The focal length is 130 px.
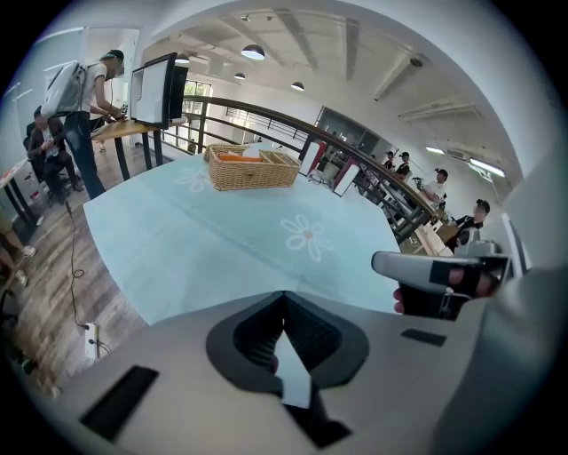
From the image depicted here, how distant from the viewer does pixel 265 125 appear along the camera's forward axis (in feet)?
15.802

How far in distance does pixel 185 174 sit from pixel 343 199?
68.4cm

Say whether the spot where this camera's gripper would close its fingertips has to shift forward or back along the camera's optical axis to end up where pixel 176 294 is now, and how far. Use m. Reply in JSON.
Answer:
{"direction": "forward", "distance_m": 0.051}

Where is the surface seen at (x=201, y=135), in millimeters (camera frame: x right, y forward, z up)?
(-994, 1276, 1097)

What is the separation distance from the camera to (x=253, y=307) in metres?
0.074

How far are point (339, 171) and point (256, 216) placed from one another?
60.6 cm

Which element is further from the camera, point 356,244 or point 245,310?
point 356,244

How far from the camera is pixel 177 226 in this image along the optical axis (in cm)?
23.8

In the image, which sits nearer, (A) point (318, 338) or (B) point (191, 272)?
(A) point (318, 338)

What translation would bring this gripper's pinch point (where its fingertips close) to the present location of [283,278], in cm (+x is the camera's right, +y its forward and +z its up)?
(-0.8, 14.0, -4.7)

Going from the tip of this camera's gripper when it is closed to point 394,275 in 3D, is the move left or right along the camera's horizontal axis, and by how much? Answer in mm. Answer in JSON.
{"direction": "right", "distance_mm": 91}

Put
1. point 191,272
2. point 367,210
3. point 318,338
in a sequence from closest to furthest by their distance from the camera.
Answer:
point 318,338 → point 191,272 → point 367,210

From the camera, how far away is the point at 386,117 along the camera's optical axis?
3598mm

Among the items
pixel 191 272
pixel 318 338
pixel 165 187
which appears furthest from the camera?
pixel 165 187

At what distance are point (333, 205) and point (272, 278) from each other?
0.430 meters

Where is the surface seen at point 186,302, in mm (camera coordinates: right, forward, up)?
(-146, 160, -115)

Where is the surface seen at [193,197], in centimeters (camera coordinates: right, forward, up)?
(-23.4, 30.7, 7.6)

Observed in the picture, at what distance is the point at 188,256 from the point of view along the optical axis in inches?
8.24

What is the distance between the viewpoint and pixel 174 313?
14.2 centimetres

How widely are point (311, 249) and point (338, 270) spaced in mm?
86

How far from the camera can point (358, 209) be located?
641 mm

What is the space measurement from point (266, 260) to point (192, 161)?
47.4 cm

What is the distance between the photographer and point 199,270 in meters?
0.202

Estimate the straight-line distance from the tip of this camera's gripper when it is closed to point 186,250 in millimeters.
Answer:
216

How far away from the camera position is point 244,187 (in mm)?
402

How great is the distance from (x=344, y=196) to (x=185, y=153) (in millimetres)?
2273

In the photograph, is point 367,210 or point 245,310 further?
point 367,210
